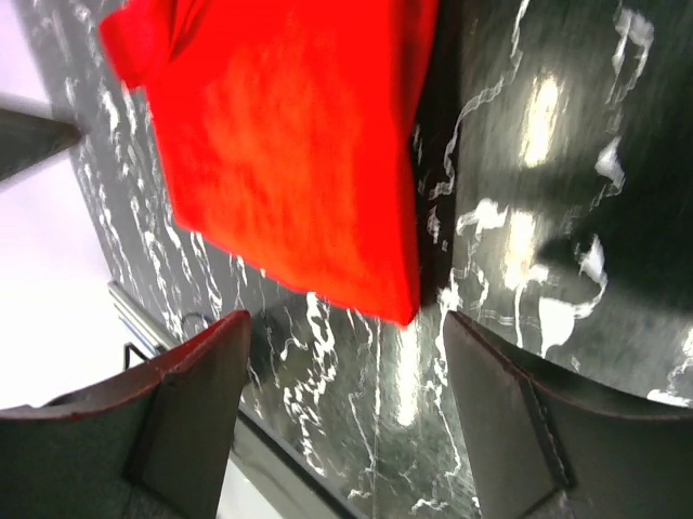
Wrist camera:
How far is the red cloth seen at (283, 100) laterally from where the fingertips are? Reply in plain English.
The TCP must translate sideways to align with the red cloth seen at (283, 100), by 3.0 cm left.
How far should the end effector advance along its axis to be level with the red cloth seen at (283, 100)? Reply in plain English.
Looking down the gripper's axis, the fingertips are behind the red cloth seen at (283, 100) by 10.8 cm.
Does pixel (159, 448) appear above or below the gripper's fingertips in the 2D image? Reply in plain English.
In the 2D image, pixel (159, 448) is below the gripper's fingertips.
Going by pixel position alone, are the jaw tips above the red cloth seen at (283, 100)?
No.
